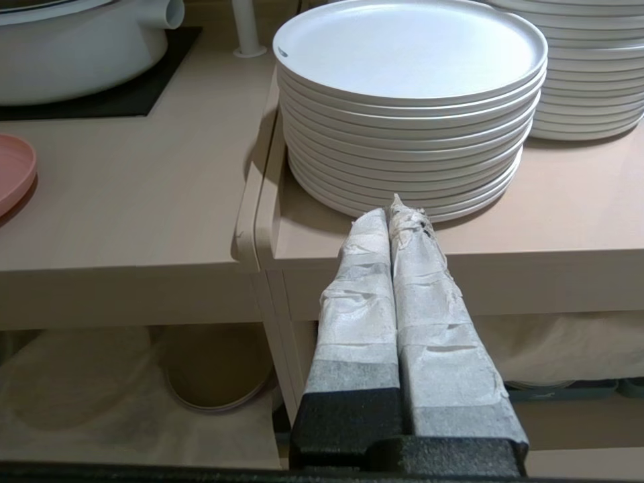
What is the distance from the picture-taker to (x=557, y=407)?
0.724m

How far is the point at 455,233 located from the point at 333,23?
23.6 centimetres

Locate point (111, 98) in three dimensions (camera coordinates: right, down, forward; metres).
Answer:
(-0.285, -0.193, 0.607)

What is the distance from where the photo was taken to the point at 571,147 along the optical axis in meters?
0.462

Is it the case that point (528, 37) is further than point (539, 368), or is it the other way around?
point (539, 368)

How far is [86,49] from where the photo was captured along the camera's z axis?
579 millimetres

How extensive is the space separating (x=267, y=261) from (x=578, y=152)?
0.356m

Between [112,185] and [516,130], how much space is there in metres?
0.396

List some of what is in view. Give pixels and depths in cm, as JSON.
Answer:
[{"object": "beige-grey plate", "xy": [217, 369], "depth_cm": 74.8}]

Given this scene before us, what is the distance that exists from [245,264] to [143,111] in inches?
12.80

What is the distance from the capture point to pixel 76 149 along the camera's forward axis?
1.718ft

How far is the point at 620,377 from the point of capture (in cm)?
67.6

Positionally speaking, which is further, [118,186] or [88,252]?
[118,186]

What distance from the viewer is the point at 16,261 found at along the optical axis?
15.35 inches

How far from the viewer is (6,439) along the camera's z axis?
0.732 metres

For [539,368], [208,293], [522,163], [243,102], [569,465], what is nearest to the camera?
[208,293]

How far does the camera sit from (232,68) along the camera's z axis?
66.3 cm

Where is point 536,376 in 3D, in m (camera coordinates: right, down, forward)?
(0.344, 0.217, 0.670)
